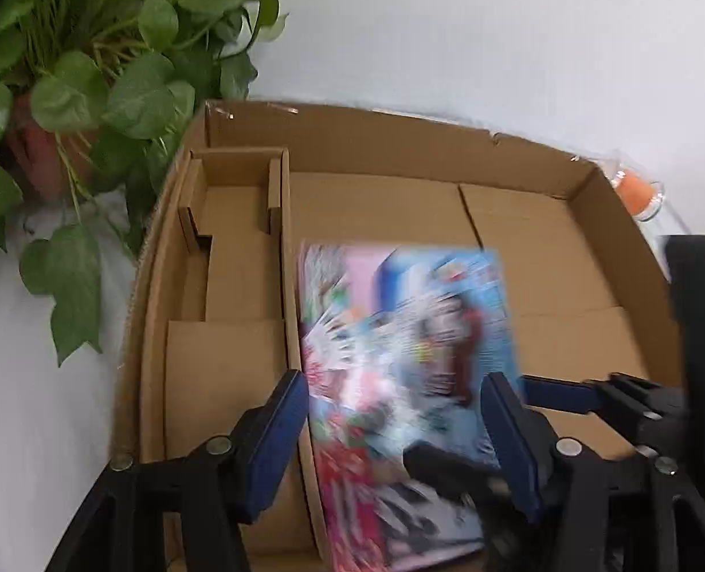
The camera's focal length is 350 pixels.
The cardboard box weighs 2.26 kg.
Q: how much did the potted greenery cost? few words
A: Can't tell from the photo
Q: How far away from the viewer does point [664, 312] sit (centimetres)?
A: around 21.9 centimeters
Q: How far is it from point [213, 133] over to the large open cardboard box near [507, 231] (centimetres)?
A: around 25.8 centimeters
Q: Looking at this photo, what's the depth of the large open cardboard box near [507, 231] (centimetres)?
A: around 28.8 centimeters
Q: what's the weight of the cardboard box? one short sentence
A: The cardboard box weighs 2.26 kg.
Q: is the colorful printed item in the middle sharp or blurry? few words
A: Blurry, looks like motion blur
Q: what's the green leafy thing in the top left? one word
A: Plant
